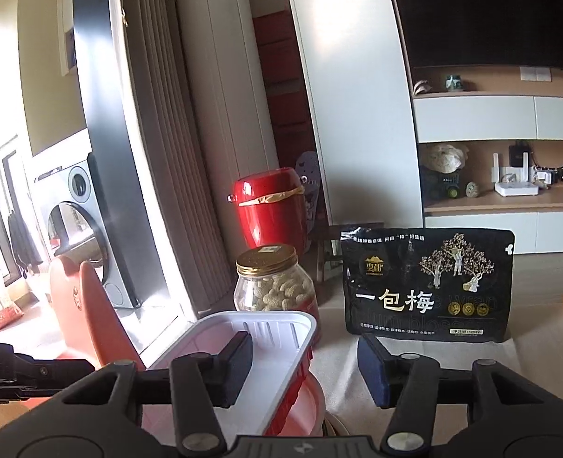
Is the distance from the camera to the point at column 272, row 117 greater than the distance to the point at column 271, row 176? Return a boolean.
true

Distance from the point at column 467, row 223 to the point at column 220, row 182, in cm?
118

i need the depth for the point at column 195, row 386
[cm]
8

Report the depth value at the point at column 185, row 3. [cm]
136

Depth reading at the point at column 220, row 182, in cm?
163

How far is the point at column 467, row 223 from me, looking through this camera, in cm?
146

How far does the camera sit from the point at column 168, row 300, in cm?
164

